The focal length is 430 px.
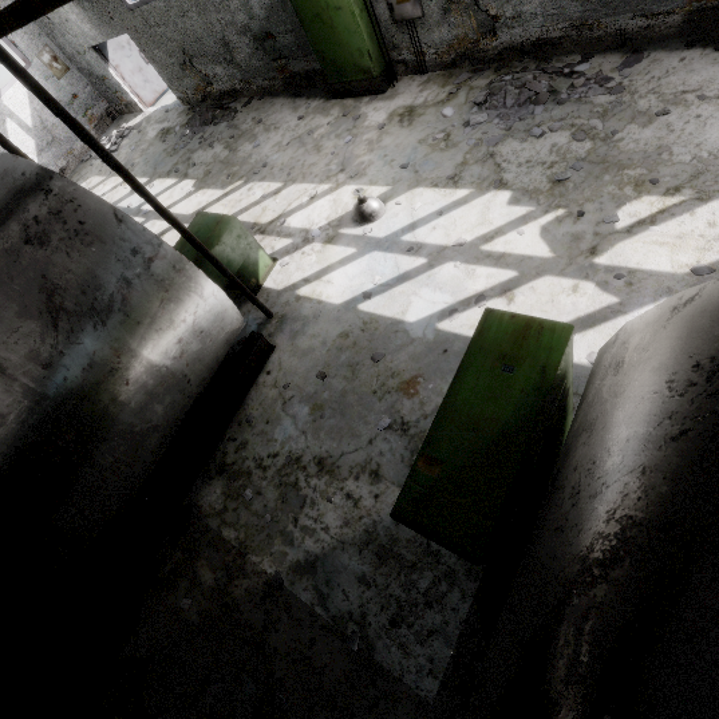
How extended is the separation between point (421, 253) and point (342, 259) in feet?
4.45

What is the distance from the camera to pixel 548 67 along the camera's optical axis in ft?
22.6

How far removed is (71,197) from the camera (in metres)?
4.16

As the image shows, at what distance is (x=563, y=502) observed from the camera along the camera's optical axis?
1901mm

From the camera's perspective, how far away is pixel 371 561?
466 cm

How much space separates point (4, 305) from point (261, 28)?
28.9 feet

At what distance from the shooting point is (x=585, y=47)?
22.8ft

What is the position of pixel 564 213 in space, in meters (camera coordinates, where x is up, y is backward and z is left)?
(1.92, -5.73, -2.67)

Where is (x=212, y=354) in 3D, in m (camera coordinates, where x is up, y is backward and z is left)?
(0.08, -5.54, 1.95)

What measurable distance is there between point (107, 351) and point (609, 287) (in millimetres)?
5556

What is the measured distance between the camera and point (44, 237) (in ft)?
13.2

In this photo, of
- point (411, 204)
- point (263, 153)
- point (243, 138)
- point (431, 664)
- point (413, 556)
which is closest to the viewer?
point (431, 664)

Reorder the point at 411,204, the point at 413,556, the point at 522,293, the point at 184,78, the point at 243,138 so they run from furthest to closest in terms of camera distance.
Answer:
the point at 184,78 → the point at 243,138 → the point at 411,204 → the point at 522,293 → the point at 413,556

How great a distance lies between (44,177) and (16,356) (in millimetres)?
1844

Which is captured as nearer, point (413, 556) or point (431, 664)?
point (431, 664)

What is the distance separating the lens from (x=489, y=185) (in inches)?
255

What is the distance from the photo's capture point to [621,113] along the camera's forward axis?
20.1 ft

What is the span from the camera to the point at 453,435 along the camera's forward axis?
2387mm

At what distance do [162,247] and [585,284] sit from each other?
191 inches

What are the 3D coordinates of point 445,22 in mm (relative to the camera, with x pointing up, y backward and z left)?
(5945, -7511, -1490)

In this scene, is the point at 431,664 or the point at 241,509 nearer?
the point at 431,664

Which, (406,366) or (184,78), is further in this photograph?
(184,78)

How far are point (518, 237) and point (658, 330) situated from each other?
4.37 metres
